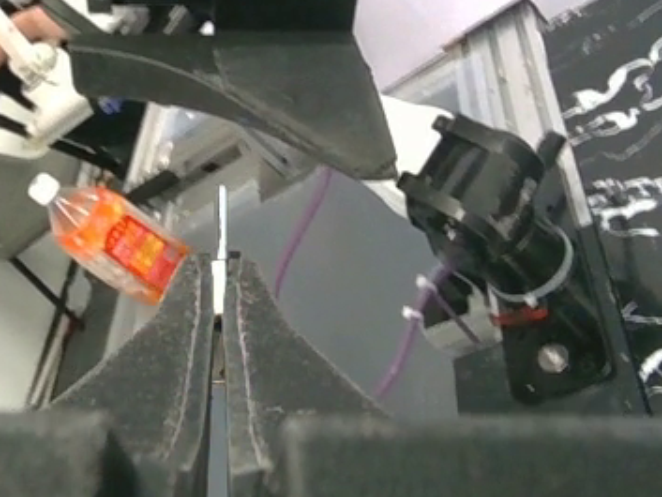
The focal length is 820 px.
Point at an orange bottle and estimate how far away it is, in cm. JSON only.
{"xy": [111, 239], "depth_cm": 87.3}
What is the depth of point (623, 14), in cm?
69.5
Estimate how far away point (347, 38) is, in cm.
27.9
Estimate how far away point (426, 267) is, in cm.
68.3
